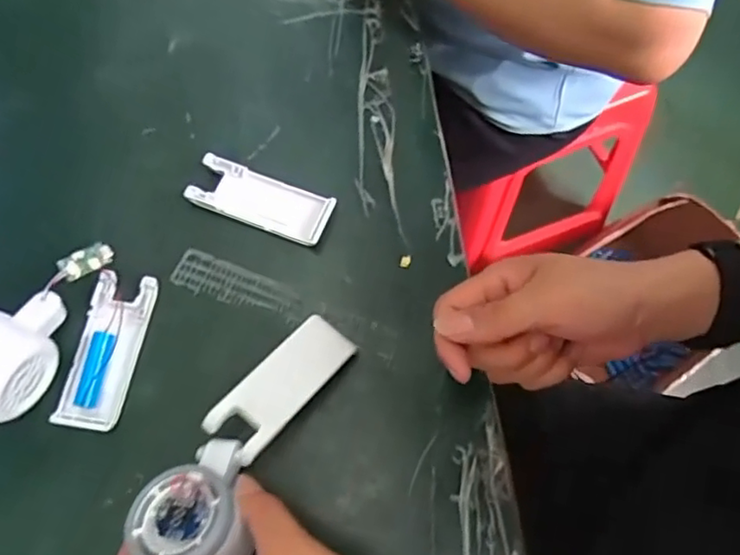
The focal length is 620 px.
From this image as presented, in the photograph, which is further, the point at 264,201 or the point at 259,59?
the point at 259,59

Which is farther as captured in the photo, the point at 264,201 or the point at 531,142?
the point at 531,142

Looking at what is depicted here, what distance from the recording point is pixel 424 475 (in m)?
0.401

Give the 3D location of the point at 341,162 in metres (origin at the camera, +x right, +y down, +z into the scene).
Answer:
(-0.021, -0.089, 0.481)

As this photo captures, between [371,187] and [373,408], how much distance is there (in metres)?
0.167

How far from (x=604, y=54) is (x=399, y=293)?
227 millimetres

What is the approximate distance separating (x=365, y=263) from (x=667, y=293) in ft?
0.667

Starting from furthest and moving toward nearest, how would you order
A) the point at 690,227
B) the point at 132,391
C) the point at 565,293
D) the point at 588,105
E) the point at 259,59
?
the point at 690,227 > the point at 588,105 > the point at 259,59 > the point at 132,391 > the point at 565,293

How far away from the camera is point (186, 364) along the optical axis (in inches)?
17.12

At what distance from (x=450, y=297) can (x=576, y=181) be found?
1027mm

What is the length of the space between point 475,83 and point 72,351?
46.1 centimetres

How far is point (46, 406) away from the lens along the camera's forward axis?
420 millimetres

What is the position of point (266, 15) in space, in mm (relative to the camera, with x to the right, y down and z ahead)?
(-88, -224, 538)

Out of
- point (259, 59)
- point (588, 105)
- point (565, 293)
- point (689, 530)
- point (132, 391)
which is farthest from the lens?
point (588, 105)

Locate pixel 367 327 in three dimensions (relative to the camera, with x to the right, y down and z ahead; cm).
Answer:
(-0.1, 3.4, 43.3)

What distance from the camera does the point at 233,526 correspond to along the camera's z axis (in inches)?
13.15

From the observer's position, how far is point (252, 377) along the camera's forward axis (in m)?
0.394

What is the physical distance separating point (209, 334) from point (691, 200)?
91.7cm

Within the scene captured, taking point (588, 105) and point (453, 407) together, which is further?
point (588, 105)

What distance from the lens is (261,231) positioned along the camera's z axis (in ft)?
1.522

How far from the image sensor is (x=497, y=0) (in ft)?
1.540

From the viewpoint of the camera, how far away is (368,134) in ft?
1.622

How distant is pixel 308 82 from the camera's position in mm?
514
